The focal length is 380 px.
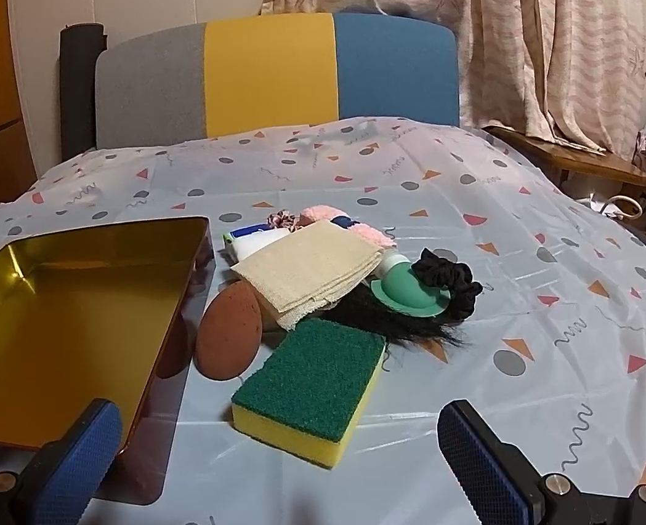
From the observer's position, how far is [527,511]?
5.8cm

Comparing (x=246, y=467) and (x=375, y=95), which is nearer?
(x=246, y=467)

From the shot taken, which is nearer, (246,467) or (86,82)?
(246,467)

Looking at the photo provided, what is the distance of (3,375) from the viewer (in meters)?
0.232

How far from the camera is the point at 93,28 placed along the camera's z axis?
968mm

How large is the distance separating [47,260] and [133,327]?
195mm

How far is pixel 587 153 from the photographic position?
3.287 feet

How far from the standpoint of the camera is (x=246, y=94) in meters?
0.993

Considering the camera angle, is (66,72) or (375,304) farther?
(66,72)

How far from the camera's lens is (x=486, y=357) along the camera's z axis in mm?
292

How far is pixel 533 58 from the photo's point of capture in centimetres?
99.2

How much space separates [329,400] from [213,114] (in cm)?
99.7

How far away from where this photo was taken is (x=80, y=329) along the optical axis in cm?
29.2

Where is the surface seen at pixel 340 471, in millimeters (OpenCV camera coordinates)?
(13, 122, 200)

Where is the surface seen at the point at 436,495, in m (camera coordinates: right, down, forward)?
(0.071, 0.134, 0.186)

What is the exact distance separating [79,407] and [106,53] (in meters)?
1.195

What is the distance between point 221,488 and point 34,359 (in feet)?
0.706

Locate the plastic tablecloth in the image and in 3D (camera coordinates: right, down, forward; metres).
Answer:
[559, 352], at (0.221, 0.077, 0.293)
